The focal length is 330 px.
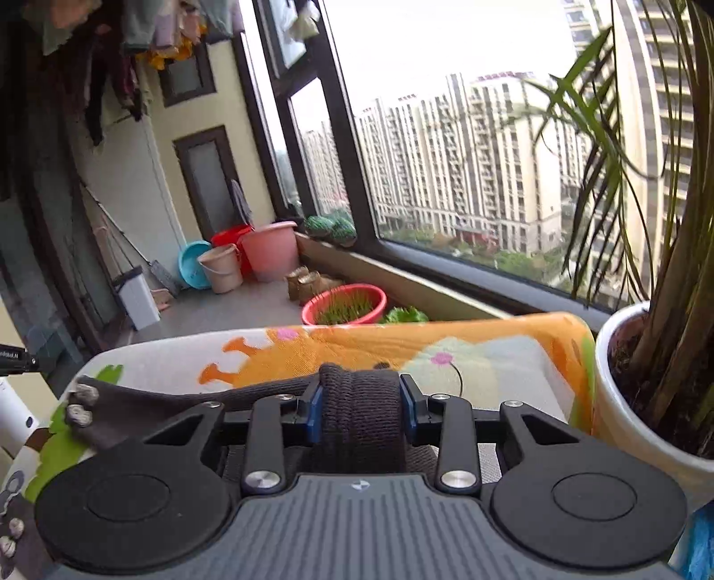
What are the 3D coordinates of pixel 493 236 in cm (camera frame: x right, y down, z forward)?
(43.5, -21.5, 102.8)

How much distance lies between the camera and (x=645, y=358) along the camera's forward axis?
0.942 feet

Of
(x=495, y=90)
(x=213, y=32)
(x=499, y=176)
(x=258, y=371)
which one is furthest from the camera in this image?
(x=213, y=32)

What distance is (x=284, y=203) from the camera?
8.205ft

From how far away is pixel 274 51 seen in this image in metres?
1.54

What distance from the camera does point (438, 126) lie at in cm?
100.5

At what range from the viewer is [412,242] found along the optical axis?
54.42 inches

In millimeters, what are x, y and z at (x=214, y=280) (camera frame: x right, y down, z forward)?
(-968, -143, 2056)

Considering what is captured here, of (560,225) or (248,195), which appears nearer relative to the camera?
(560,225)

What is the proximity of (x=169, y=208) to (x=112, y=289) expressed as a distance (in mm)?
764

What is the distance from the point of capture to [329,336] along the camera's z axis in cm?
34.1

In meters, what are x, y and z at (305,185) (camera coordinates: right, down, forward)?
(-0.345, -0.721, 1.962)

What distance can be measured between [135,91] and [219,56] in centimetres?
107.6

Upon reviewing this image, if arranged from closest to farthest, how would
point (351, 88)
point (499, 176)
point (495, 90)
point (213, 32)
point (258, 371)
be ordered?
point (258, 371)
point (495, 90)
point (499, 176)
point (351, 88)
point (213, 32)

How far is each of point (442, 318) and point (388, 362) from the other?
826 millimetres

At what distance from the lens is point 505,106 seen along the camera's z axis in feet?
2.56

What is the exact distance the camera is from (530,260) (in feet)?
3.09

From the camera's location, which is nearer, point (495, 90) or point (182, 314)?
point (495, 90)

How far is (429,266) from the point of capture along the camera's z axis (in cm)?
115.9

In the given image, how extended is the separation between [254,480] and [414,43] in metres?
1.26

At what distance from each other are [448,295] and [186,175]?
2.20 m

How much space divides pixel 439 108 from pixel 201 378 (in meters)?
1.07

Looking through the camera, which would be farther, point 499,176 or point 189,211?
point 189,211
